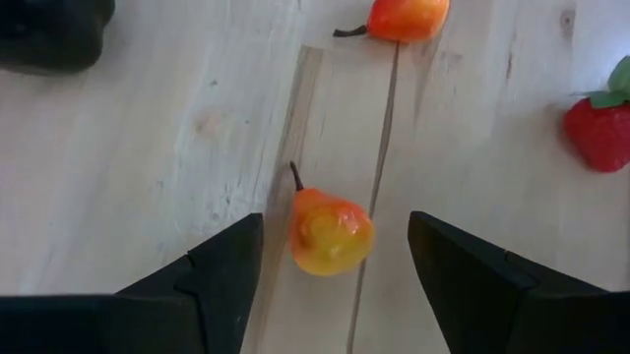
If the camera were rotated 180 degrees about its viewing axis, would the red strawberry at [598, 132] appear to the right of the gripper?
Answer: no
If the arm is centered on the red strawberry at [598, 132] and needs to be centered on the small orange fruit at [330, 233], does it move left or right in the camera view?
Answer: left
